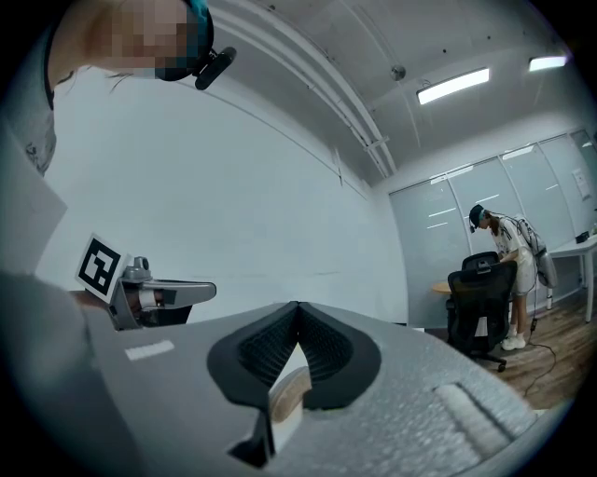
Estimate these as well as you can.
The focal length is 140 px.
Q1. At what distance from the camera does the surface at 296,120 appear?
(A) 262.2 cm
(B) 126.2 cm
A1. B

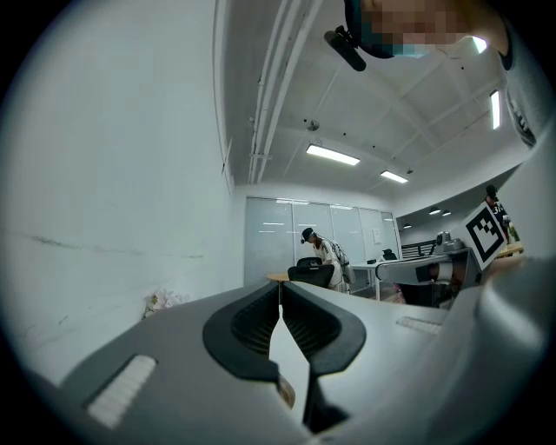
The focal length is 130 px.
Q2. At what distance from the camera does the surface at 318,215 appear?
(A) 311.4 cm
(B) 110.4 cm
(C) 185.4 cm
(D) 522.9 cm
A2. A

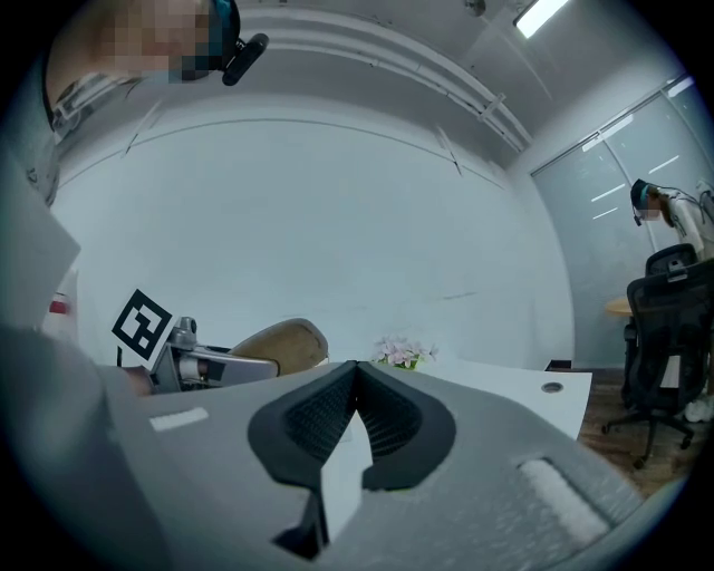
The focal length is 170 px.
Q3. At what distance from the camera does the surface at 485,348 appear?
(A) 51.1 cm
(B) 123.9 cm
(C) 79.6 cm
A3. C

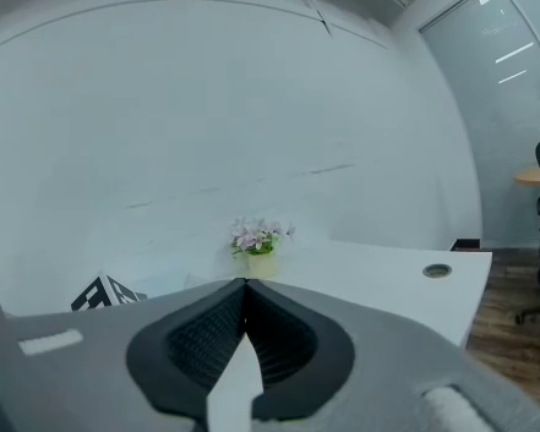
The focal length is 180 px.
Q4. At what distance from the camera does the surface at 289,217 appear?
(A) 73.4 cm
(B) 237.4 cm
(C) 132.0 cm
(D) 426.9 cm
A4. A

